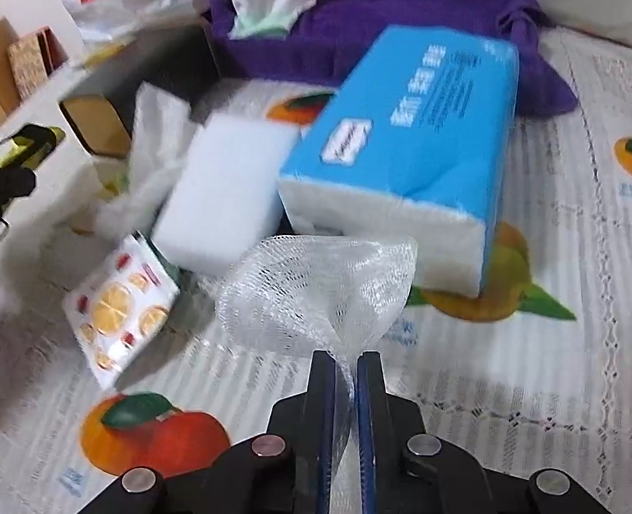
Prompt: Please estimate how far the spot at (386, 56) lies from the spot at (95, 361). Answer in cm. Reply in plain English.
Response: distance from the spot at (386, 56) to the spot at (95, 361) is roughly 22.4 centimeters

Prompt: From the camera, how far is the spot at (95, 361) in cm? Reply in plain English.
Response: Judging by eye, the spot at (95, 361) is 18.2 centimeters from the camera.

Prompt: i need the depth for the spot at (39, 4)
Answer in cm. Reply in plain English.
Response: The spot at (39, 4) sits 65.2 centimeters from the camera.

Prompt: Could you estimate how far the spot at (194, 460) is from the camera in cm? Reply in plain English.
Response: The spot at (194, 460) appears at a camera distance of 15.6 centimeters.

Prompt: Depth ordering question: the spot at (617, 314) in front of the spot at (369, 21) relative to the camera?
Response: Yes.

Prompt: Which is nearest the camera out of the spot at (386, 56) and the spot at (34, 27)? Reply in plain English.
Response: In the depth comparison of the spot at (386, 56) and the spot at (34, 27), the closer one is the spot at (386, 56).

